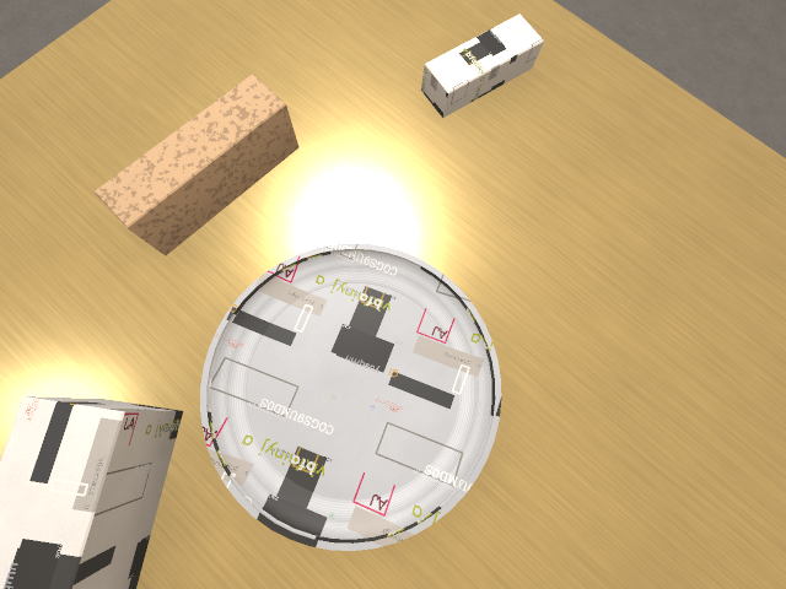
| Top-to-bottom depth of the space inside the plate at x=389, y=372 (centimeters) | 0.9 centimeters |
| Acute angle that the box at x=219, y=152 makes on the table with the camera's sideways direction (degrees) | 45° |
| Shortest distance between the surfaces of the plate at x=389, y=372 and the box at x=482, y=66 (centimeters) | 10.8 centimeters |
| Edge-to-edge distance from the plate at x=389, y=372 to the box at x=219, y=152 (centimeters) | 5.6 centimeters |
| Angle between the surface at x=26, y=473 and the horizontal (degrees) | 0° |
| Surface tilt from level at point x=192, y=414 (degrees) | 0° |
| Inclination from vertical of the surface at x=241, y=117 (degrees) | 90° |
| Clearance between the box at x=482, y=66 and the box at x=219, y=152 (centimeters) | 9.7 centimeters |
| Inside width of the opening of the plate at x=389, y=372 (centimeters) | 16.1 centimeters |
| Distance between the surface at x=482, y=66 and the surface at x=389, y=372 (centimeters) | 20.8 centimeters |
